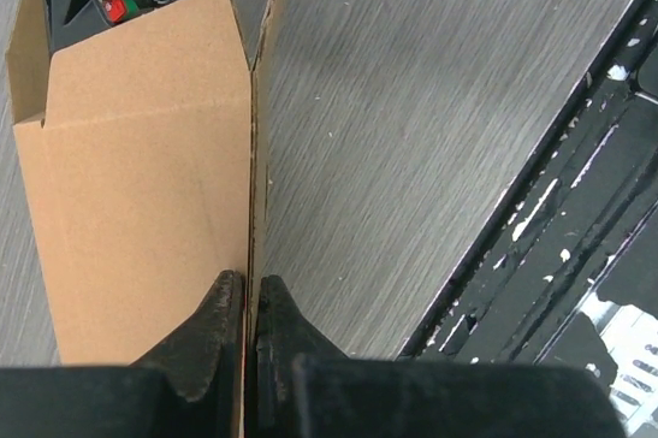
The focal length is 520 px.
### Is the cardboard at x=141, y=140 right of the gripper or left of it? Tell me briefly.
Left.

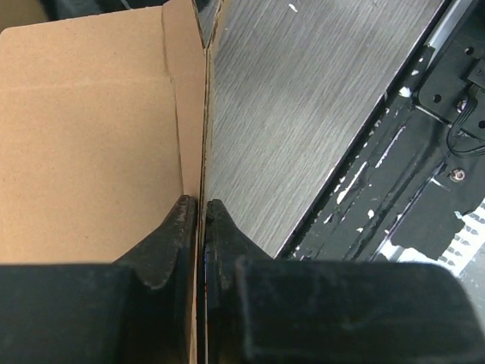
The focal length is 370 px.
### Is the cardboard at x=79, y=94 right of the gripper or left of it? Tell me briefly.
Left.

